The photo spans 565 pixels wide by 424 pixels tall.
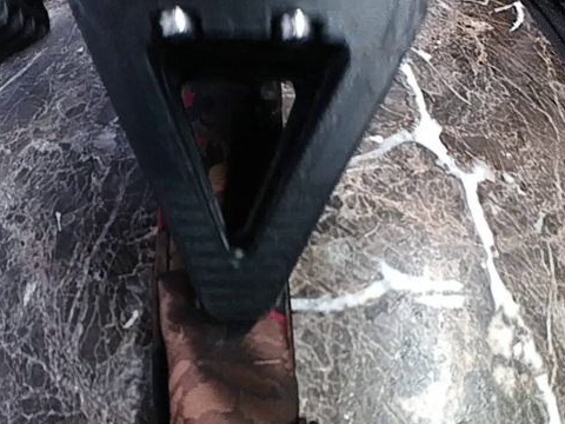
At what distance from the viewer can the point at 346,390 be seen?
10.6 centimetres

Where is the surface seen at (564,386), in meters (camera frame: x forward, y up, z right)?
(0.105, -0.057, 0.097)

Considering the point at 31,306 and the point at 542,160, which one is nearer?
the point at 31,306

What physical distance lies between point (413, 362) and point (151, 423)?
78mm

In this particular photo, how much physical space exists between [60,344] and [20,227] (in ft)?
0.17

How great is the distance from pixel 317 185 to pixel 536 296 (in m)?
0.10

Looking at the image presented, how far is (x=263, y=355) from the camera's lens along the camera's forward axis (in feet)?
0.29

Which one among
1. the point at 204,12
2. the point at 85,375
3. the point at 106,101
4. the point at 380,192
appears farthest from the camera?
the point at 106,101

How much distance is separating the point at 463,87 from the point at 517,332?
11.6cm

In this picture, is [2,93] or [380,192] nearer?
[380,192]

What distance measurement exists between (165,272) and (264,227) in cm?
4.4

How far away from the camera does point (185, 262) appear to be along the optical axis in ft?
0.27

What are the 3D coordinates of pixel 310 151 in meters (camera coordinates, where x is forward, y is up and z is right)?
(0.075, 0.011, 0.005)

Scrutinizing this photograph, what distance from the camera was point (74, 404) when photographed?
99 mm

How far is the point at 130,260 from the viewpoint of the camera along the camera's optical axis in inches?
4.93

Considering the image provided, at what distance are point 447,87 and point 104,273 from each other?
0.547 feet

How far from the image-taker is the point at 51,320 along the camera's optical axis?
112 millimetres

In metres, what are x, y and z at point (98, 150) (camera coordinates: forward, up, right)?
(0.150, 0.025, -0.074)

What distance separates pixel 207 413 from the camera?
7.7 cm

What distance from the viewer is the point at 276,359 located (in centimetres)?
9.0

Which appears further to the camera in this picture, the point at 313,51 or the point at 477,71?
the point at 477,71

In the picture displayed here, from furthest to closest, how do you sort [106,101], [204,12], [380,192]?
1. [106,101]
2. [380,192]
3. [204,12]

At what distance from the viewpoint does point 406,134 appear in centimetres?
15.8
